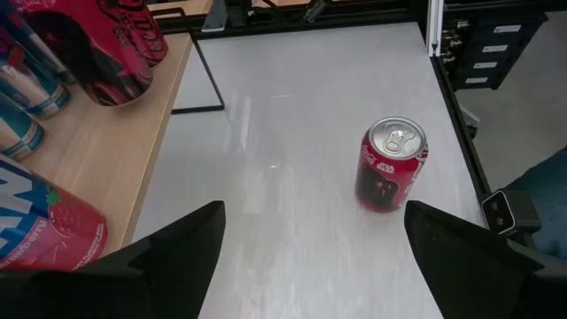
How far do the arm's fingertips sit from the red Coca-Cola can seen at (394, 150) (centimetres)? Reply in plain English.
Straight-line range from the fingertips to the red Coca-Cola can seen at (394, 150): 19.1 cm.

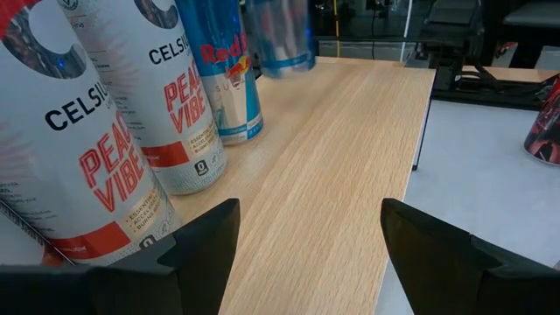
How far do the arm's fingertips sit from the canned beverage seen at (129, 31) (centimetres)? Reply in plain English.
Straight-line range from the fingertips to the canned beverage seen at (129, 31): 11.7 cm.

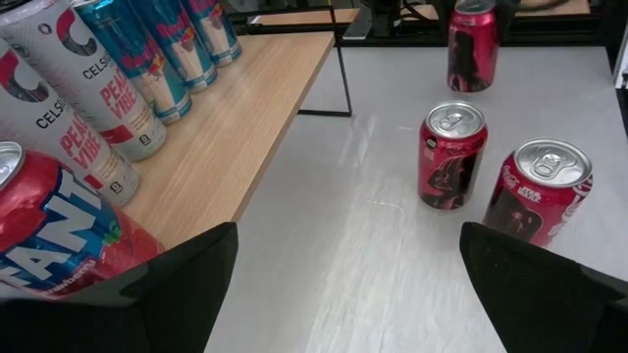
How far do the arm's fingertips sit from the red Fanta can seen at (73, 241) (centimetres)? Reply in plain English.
Straight-line range from the fingertips to the red Fanta can seen at (73, 241): 14.4 cm.

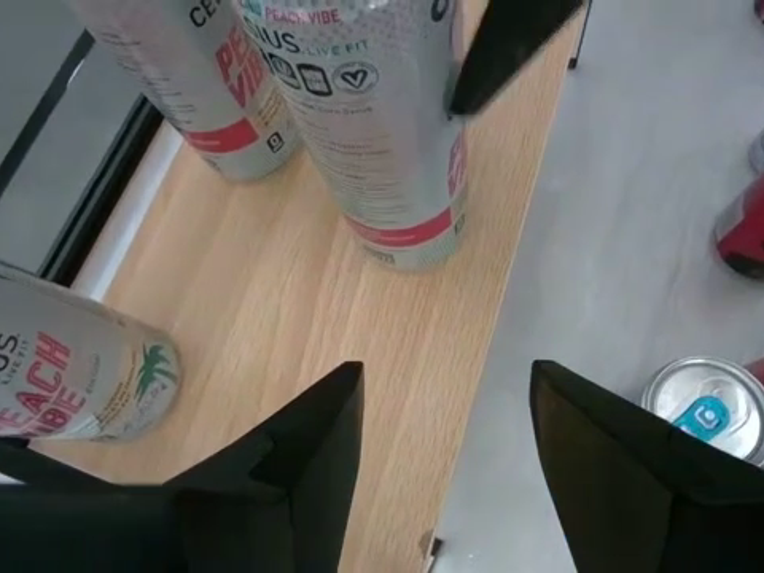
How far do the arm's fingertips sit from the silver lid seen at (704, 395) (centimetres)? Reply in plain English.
Straight-line range from the fingertips to the silver lid seen at (704, 395): 16.8 cm.

